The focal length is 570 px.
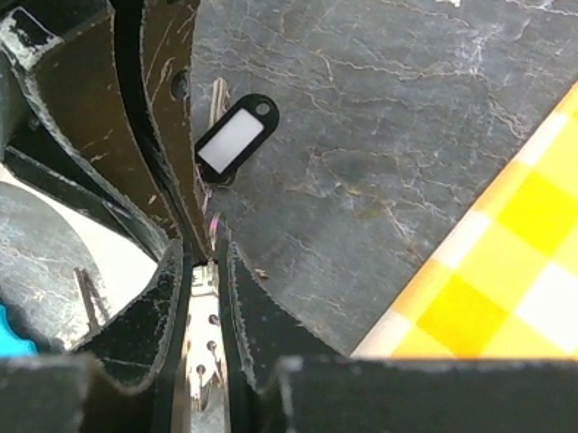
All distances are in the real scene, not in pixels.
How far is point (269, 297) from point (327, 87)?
17.1 cm

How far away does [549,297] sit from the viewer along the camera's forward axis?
0.234 metres

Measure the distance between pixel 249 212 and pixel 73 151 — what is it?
12.6cm

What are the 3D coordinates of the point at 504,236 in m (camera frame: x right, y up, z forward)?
(0.083, -0.007, 0.237)

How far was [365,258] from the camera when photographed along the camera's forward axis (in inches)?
9.72

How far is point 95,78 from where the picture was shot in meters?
0.117

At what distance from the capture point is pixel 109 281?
9.83 inches

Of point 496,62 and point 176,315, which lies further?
point 496,62

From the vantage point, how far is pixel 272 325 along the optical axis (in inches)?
3.68

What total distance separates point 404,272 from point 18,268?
6.76 inches

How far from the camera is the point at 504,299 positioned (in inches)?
9.21

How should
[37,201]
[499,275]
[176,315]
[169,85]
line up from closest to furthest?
[176,315], [169,85], [499,275], [37,201]

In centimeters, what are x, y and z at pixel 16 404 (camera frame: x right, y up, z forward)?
(-1.6, -1.1, 3.2)

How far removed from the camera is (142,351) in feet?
0.267

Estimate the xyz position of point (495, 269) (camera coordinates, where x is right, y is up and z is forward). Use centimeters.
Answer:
(7.9, -2.0, 23.5)

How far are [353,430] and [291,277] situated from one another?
0.214m

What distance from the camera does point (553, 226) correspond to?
0.237 metres

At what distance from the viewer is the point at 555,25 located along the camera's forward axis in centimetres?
26.1

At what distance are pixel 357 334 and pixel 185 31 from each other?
0.497 feet

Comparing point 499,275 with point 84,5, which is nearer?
point 84,5

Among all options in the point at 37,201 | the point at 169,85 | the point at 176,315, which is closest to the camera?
the point at 176,315

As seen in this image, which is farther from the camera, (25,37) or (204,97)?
(204,97)

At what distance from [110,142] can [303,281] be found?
0.127m
